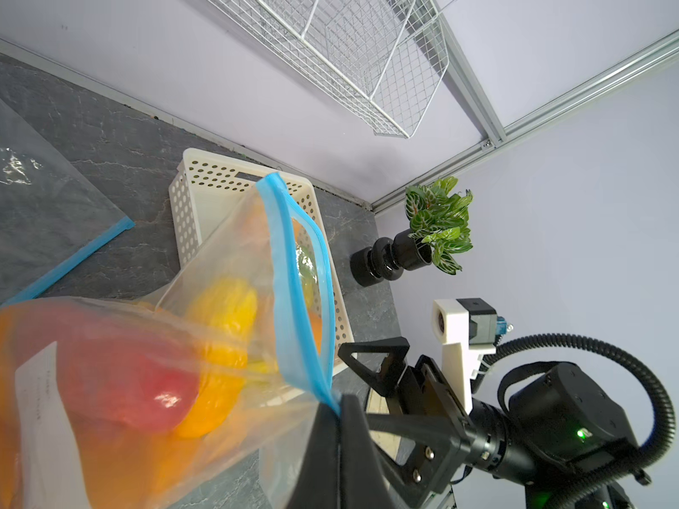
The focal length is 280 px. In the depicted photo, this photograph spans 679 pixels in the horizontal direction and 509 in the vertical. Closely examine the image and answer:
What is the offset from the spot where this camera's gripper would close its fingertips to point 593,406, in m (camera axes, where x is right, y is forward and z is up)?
(0.203, 0.138, -0.064)

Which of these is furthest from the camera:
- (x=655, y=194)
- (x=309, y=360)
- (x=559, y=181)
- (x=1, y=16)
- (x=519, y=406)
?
(x=559, y=181)

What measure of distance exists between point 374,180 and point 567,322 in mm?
571

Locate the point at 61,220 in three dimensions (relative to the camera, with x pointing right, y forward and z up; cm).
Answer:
(-32.5, 32.3, 3.8)

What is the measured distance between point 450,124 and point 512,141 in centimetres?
18.6

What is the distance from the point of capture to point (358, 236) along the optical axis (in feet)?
2.677

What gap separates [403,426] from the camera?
0.208 meters

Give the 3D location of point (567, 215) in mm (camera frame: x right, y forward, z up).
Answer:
(524, 675, 86)

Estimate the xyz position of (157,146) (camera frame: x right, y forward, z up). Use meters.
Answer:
(-0.289, 0.442, 0.161)

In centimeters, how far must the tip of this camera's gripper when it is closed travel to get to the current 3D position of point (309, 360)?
1.8

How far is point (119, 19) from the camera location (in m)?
0.360

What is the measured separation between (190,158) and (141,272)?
0.159m

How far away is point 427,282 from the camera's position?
836 mm

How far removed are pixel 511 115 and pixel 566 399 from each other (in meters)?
0.679

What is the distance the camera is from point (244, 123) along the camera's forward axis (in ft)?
1.816

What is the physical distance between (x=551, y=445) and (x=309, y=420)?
238 mm

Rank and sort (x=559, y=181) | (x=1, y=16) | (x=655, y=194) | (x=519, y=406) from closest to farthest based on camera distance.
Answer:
(x=519, y=406), (x=1, y=16), (x=655, y=194), (x=559, y=181)

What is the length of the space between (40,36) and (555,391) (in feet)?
2.238

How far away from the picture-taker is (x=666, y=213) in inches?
22.82

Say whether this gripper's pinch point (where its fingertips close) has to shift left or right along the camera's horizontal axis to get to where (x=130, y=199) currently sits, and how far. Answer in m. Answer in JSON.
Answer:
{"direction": "left", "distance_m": 0.289}

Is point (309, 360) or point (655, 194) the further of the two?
point (655, 194)

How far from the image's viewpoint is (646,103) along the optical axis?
0.610m

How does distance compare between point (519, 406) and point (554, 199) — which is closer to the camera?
point (519, 406)

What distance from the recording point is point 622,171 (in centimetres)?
62.4

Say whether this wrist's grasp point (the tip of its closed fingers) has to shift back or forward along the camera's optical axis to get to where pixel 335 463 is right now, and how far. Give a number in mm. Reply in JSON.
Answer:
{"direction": "back", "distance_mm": 26}

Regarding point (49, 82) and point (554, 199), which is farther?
point (554, 199)

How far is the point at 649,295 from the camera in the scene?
58.2 cm
